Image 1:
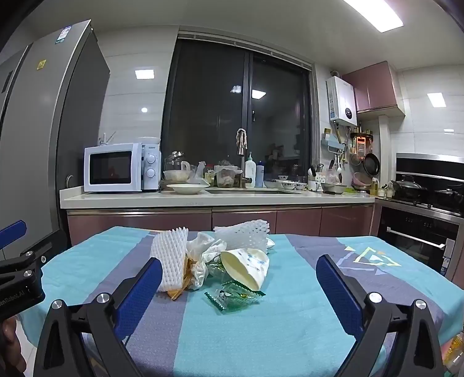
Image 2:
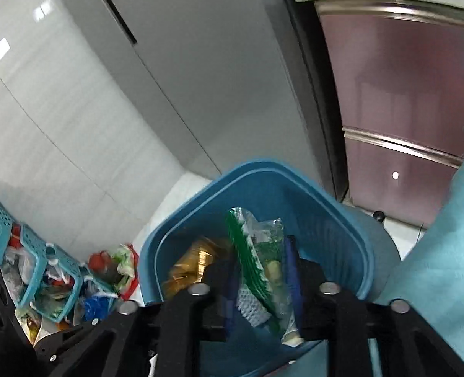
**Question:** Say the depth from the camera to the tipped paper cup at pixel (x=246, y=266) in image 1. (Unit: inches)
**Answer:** Estimated at 11.2 inches.

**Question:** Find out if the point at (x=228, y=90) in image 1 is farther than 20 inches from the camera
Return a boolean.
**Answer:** True

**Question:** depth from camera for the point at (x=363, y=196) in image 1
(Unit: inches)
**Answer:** The point at (x=363, y=196) in image 1 sits about 54.2 inches away.

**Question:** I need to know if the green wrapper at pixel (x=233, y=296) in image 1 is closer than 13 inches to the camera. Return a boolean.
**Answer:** True

